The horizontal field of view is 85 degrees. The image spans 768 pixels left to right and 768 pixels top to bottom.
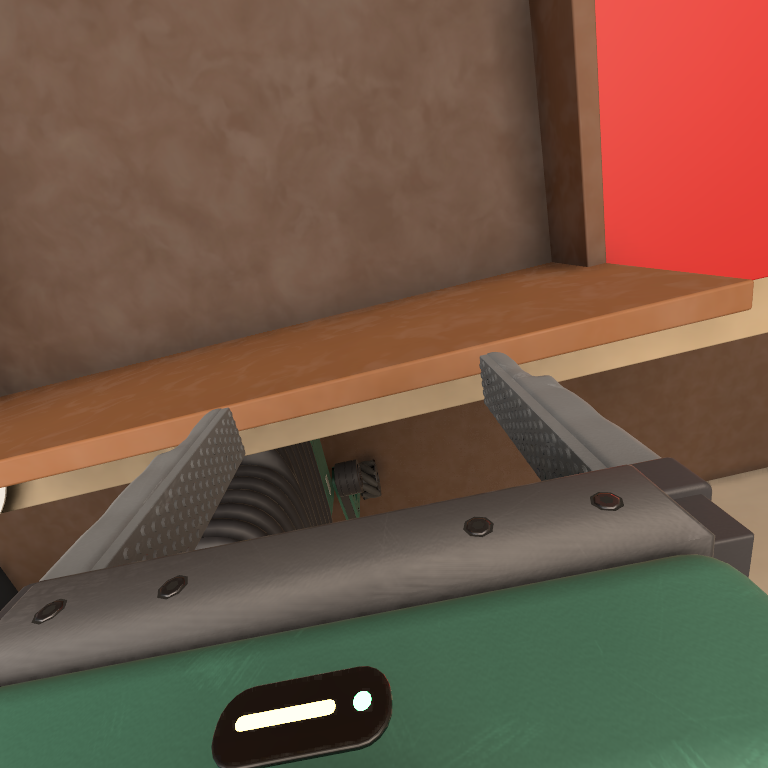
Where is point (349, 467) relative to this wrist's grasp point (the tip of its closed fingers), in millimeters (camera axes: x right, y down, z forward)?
(-79, 209, 900)

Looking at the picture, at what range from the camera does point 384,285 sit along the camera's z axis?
0.45 metres

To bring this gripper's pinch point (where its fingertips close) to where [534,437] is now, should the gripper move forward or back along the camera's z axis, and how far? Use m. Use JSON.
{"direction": "back", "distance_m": 0.060}

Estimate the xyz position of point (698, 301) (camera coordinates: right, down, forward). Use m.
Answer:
(0.180, -0.047, 0.237)

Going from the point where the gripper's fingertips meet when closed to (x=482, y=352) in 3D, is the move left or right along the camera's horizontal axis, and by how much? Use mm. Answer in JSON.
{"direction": "right", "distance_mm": 68}

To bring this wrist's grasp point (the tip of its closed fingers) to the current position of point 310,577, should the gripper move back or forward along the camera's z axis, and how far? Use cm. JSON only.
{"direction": "back", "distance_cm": 12.2}

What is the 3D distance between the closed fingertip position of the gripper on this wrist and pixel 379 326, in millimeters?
172

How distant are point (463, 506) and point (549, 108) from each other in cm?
43.1

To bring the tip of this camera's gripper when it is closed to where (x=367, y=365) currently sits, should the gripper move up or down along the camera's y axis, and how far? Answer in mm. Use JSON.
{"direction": "up", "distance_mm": 21}

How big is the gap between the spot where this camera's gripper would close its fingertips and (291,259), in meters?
0.29

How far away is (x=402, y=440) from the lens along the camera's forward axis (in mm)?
1357

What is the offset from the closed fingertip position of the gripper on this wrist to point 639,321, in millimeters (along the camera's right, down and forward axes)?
(158, -46, 54)

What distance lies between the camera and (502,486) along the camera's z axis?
1.44m

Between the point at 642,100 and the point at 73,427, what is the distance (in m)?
0.49

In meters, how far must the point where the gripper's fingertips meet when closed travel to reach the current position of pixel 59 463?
0.20

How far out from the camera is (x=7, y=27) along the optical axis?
35.4 centimetres

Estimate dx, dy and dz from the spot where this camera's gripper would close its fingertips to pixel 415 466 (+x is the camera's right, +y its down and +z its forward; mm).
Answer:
(117, 268, 1208)

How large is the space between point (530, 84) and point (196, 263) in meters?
0.37

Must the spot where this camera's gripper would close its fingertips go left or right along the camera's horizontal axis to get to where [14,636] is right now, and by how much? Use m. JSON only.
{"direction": "left", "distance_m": 0.046}

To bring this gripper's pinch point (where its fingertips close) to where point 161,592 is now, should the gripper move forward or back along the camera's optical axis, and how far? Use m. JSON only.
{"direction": "back", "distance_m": 0.119}
